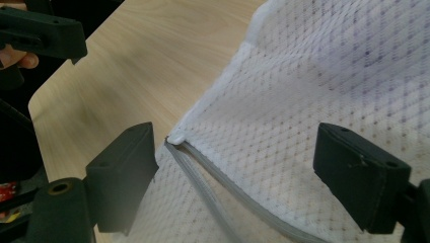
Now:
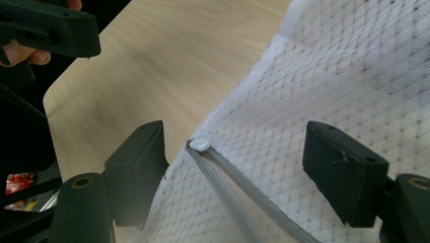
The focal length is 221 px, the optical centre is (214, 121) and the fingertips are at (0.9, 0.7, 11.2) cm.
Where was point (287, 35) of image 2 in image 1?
[252, 42]
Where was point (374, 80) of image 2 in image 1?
[317, 79]
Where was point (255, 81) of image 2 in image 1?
[225, 82]
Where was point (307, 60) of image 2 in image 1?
[268, 63]
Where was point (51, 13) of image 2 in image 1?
[42, 21]
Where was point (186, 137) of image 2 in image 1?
[165, 133]
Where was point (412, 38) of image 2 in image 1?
[341, 45]
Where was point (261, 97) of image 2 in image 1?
[229, 96]
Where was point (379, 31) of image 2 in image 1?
[319, 39]
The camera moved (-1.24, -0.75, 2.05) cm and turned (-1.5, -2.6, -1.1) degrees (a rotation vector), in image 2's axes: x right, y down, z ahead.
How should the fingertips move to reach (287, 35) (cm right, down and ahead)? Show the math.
Same point in image 1: (252, 42)
Lens distortion: small
Without the rotation = (252, 42) rotated by (1.5, 2.6, 1.1) degrees = (264, 36)
Shift in x = 264 - 287 = -23 px
Pixels from centre = 264 - 214 = 50 px
Depth = (focal length * move right - pixels from centre * move ahead) / shift = (221 * (-1.24) - 50 * 2.05) / (-23) = (-274.04 - 102.5) / (-23) = -376.54 / (-23) = 16.4 cm
Right of the camera = (x - centre x) * depth / focal length = (287 - 214) * 16.4 / 221 = 5.4 cm
Down from the camera = (y - centre y) * depth / focal length = (35 - 121) * 16.4 / 221 = -6.4 cm
From the fingertips = (right, down, depth) - fingertips = (5.4, -6.4, 16.4) - (0.9, 0.7, 11.2) = (4.5, -7.1, 5.2) cm
Would the fingertips close on that exact spot? no
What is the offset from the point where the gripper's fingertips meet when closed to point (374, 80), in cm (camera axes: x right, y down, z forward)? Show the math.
Same point in image 1: (317, 79)
Lens distortion: small
Without the rotation = (317, 79) rotated by (1.5, 2.6, 1.1) degrees = (331, 74)
Shift in x = 331 - 374 = -43 px
Pixels from centre = 331 - 214 = 117 px
Depth = (focal length * move right - pixels from centre * move ahead) / shift = (221 * (-1.24) - 117 * 2.05) / (-43) = (-274.04 - 239.85) / (-43) = -513.89 / (-43) = 12.0 cm
Right of the camera = (x - centre x) * depth / focal length = (374 - 214) * 12.0 / 221 = 8.7 cm
Down from the camera = (y - centre y) * depth / focal length = (80 - 121) * 12.0 / 221 = -2.2 cm
From the fingertips = (right, down, depth) - fingertips = (8.7, -2.2, 12.0) - (0.9, 0.7, 11.2) = (7.8, -2.9, 0.8) cm
Would the fingertips close on that exact spot? no
